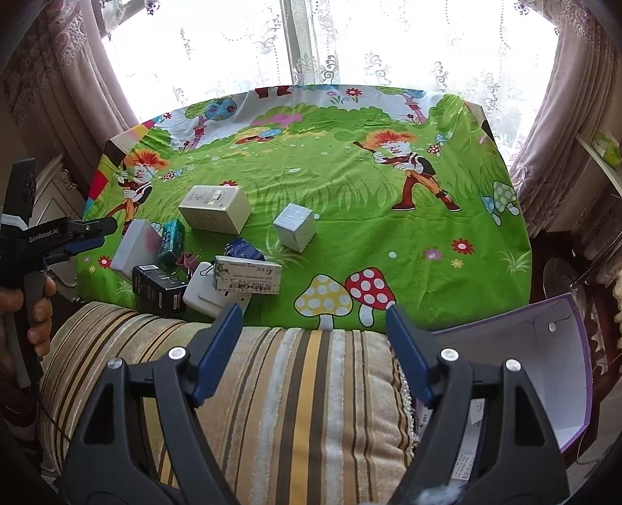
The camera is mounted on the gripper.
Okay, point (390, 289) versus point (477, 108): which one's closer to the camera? point (390, 289)
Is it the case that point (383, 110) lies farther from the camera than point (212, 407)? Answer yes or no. yes
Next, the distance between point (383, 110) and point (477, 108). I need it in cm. approx. 25.5 centimetres
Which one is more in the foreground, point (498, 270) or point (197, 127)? point (498, 270)
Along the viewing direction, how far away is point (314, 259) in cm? approx. 30.2 centimetres
